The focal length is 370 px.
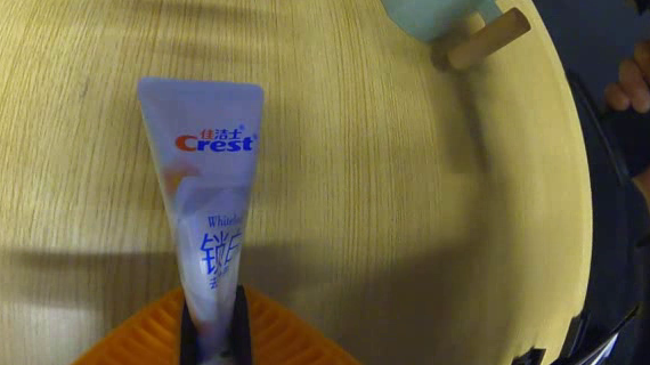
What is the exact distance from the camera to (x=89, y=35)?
15.5 centimetres

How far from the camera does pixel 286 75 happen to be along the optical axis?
0.704 feet

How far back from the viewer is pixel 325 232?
0.213 metres

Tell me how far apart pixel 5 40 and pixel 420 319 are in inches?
13.32

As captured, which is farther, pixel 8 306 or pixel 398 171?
pixel 398 171

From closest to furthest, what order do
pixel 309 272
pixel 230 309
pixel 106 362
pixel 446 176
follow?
pixel 106 362, pixel 230 309, pixel 309 272, pixel 446 176

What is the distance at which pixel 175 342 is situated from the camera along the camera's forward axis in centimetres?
9.0

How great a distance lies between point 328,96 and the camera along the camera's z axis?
0.749 ft

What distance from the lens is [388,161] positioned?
24.5cm

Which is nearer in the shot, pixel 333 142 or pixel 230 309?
pixel 230 309

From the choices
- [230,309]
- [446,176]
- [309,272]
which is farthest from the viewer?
[446,176]

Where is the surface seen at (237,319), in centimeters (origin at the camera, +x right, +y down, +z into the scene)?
(-2.5, 5.1, 10.9)

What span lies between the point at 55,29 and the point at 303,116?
0.524 ft

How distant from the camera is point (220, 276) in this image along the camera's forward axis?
103 millimetres

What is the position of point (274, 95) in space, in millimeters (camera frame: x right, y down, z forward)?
(-29, -58, 208)

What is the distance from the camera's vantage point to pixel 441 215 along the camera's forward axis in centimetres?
26.6

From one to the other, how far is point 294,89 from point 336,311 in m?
0.155

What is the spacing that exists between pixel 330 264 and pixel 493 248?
0.568 feet

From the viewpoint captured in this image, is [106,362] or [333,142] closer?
[106,362]

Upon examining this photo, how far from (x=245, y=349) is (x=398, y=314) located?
0.169 m

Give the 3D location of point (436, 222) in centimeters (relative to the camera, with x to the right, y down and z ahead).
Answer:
(8.4, 3.5, 26.2)

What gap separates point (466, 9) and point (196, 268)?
0.910ft

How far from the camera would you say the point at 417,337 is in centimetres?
24.5
